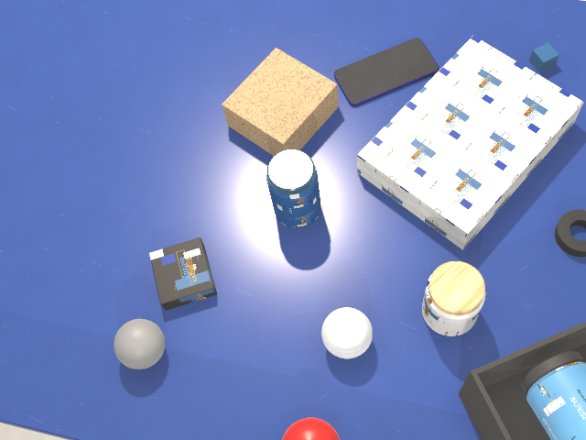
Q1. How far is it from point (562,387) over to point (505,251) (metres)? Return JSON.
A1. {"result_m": 0.250}

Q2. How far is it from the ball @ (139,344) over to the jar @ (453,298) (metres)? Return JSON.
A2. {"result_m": 0.403}

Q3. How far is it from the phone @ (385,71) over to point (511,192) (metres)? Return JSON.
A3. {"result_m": 0.281}

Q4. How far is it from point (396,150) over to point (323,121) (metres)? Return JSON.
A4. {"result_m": 0.146}

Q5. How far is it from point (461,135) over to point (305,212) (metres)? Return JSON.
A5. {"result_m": 0.250}

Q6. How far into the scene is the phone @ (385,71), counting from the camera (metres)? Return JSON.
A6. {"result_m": 1.169}

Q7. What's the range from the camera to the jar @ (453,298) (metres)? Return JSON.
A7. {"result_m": 0.906}

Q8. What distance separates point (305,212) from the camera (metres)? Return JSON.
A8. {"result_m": 1.027}

